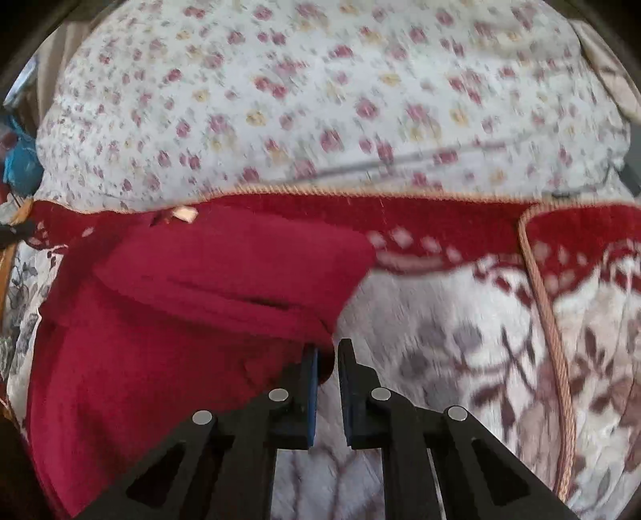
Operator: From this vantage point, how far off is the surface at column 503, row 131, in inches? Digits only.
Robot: 8.3
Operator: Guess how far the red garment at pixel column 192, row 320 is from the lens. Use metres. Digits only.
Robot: 0.176
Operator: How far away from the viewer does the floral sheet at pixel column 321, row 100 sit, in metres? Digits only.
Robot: 0.239
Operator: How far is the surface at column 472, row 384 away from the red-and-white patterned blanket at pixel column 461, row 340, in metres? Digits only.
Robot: 0.037
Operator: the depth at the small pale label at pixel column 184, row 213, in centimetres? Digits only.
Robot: 27.1
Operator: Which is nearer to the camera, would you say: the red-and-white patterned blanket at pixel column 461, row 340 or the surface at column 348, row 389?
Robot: surface at column 348, row 389
